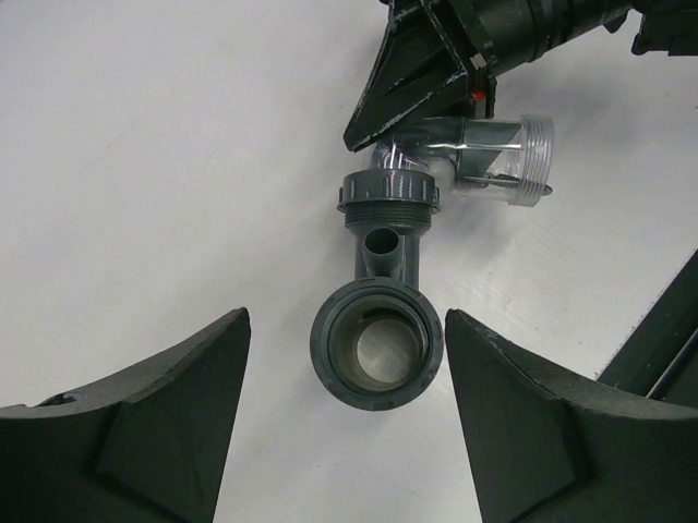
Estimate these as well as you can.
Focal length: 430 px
In which direction and by how much should the end effector translate sideways to align with the dark grey fitting near (376, 335)? In millimeters, please. Reply in plain English.

The left-right offset of the dark grey fitting near (376, 335) with respect to the end effector is 23 millimeters to the right.

How far in front of the tool tip does the dark grey fitting near (376, 335) sit along the gripper's pointing direction, ignoring sideways offset? In millimeters, please. Reply in plain English.

In the pointing direction, the distance still to close between the jaws and the dark grey fitting near (376, 335) is 85 millimeters.

